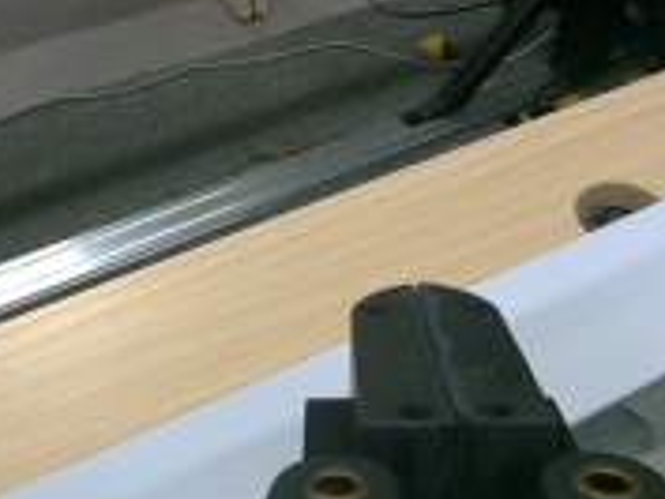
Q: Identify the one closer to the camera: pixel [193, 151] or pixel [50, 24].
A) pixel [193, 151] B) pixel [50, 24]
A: A
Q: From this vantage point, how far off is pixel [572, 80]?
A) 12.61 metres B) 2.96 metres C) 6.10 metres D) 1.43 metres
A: D
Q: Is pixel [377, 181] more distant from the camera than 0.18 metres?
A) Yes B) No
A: A
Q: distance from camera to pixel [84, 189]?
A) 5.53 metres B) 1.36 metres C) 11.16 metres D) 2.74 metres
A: B
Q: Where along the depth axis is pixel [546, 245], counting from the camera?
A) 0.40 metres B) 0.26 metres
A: A
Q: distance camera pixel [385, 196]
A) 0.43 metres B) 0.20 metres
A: A
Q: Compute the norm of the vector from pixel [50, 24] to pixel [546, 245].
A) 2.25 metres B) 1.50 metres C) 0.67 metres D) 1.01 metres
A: B
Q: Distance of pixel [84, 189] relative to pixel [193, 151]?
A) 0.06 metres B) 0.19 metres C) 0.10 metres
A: B
